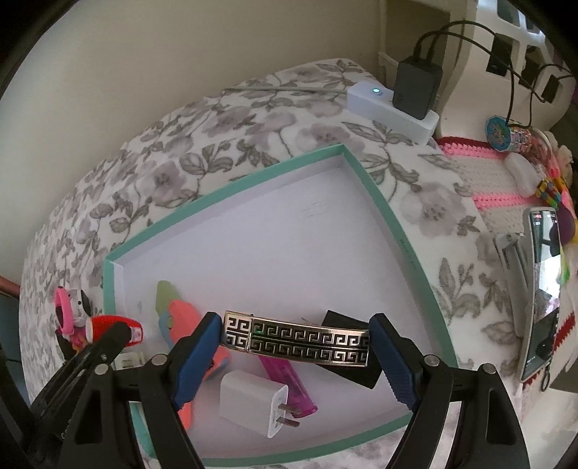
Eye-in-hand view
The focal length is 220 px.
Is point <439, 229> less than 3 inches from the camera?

no

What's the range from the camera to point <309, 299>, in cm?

17

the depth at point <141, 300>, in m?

0.20

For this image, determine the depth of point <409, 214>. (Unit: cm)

18

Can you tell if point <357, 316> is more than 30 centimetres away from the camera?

no

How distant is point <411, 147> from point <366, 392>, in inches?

10

